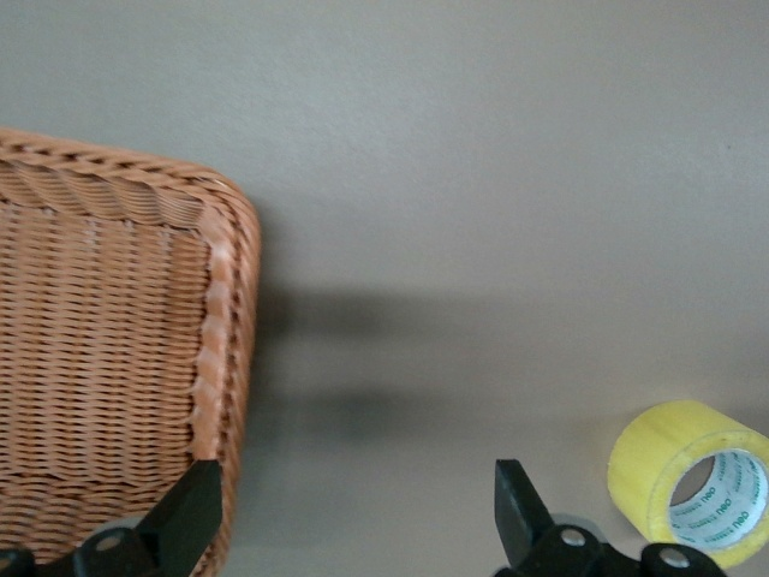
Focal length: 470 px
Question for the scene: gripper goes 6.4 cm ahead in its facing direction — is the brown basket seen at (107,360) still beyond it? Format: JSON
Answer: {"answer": true}
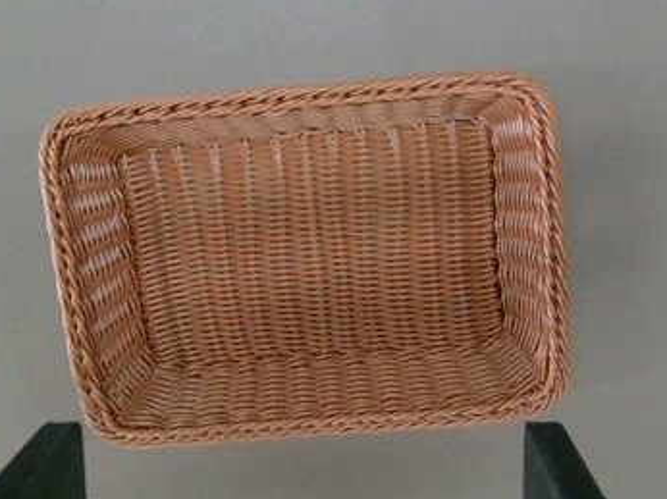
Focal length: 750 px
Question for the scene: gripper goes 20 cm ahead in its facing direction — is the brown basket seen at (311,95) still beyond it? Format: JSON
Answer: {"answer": true}
